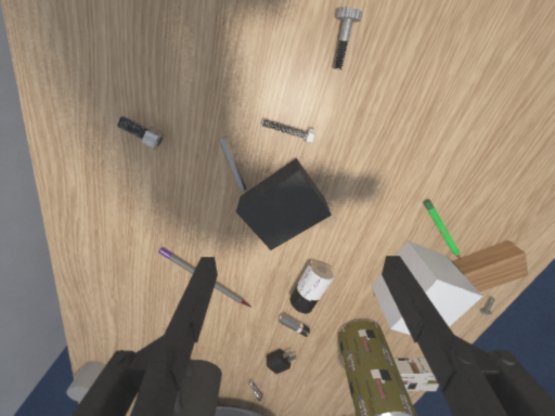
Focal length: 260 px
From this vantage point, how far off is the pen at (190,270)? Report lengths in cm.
31.9cm

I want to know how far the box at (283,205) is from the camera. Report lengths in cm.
24.5cm

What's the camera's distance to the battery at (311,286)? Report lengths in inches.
11.9in

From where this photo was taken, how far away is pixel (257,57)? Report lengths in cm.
22.0cm

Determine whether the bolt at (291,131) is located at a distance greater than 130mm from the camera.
Yes

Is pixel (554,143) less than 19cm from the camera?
No

